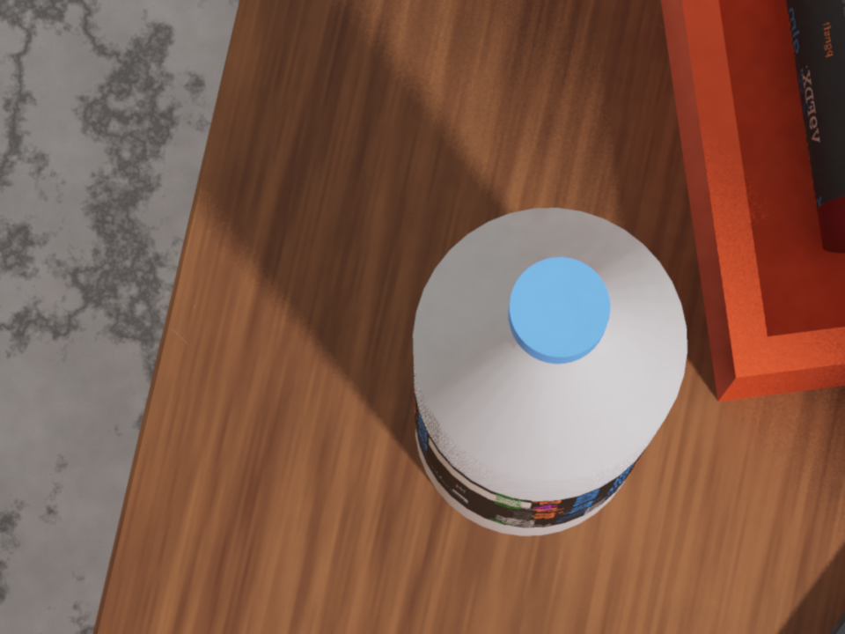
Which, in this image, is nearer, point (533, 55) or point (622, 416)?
point (622, 416)

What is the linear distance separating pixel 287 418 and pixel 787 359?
0.20m

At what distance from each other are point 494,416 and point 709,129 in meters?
0.24

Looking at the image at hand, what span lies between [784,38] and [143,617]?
34.0cm

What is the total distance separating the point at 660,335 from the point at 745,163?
10.77 inches

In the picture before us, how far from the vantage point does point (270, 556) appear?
1273 mm

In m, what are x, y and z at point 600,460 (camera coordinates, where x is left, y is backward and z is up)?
(-0.057, -1.040, -0.046)

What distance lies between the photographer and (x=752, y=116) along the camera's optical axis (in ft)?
4.25

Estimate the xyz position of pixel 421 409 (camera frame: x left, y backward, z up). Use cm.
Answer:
(0.0, -110.8, -3.1)

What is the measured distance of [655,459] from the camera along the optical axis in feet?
4.19

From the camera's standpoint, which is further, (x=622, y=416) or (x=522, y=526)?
(x=522, y=526)

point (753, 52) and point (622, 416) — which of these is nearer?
point (622, 416)

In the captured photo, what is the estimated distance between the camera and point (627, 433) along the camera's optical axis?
103.6cm

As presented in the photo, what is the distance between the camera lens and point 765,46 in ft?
4.26

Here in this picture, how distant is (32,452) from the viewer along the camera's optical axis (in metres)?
1.89

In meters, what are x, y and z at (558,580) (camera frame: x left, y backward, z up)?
(-0.053, -1.272, -0.102)

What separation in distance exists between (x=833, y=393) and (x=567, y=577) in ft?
0.42

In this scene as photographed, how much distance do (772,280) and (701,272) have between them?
2.8 centimetres

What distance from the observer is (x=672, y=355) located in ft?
3.41

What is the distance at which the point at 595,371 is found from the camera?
1.00 meters

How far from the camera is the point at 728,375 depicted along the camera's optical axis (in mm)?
1233
